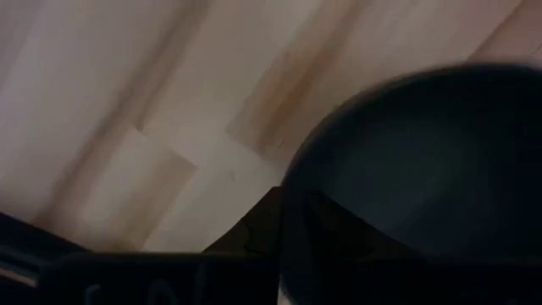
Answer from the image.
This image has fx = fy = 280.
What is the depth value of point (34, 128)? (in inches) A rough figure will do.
6 inches
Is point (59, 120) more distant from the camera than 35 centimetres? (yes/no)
no
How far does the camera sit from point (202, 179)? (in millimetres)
182 millimetres
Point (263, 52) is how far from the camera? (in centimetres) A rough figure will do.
15 centimetres
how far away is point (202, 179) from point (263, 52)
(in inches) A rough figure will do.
4 inches
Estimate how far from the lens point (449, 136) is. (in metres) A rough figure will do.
0.12 metres
